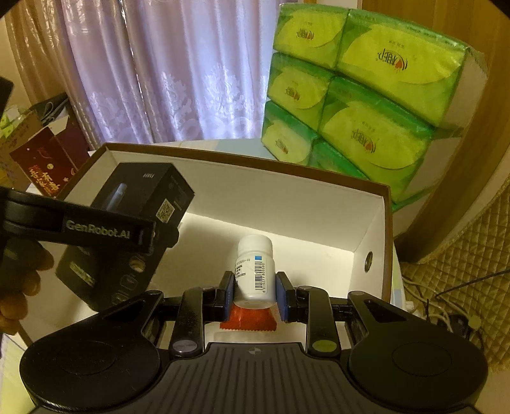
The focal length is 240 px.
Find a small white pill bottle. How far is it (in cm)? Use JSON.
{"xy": [255, 289], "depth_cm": 12.2}
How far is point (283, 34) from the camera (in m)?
0.254
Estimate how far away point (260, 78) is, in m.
1.046
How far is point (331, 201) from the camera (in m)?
0.220
